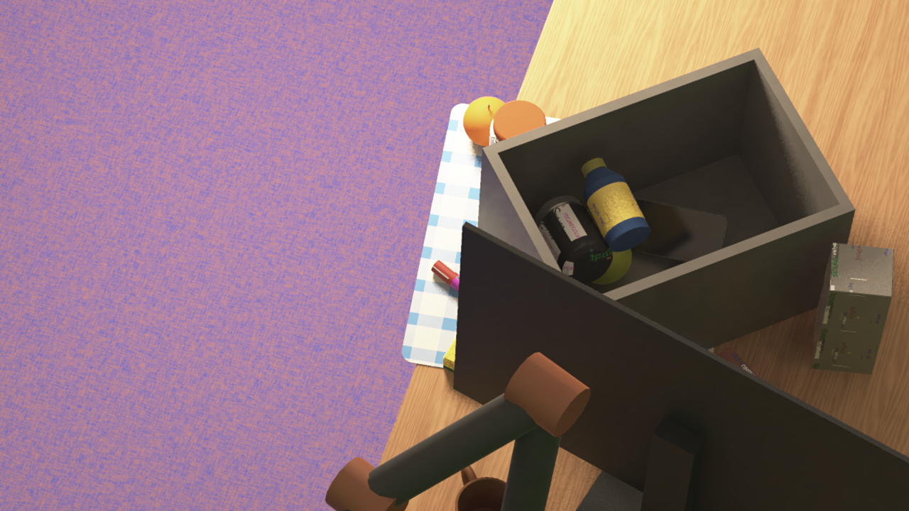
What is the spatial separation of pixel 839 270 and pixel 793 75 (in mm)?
457

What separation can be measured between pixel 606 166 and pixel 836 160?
1.082 feet

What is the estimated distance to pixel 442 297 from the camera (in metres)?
4.48

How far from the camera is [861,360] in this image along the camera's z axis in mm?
4416

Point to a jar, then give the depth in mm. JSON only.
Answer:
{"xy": [574, 239], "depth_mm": 4380}

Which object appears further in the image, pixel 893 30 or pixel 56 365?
pixel 56 365

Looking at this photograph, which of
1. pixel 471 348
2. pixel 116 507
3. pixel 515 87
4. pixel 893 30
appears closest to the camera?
pixel 471 348

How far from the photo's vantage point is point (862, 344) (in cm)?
438.4

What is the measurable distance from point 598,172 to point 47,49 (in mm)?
1516

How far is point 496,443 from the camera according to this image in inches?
148.84

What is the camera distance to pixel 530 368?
3745mm

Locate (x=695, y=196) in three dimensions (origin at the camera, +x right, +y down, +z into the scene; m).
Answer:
(0.311, -0.075, 4.570)

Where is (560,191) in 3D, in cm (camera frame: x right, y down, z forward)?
(13.4, -8.1, 448.5)

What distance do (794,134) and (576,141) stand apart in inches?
10.60

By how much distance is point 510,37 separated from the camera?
5689 millimetres

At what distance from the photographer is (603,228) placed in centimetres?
438.0

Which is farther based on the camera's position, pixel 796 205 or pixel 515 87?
pixel 515 87

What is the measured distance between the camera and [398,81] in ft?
18.50

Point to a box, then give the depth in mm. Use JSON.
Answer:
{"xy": [853, 308], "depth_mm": 4312}
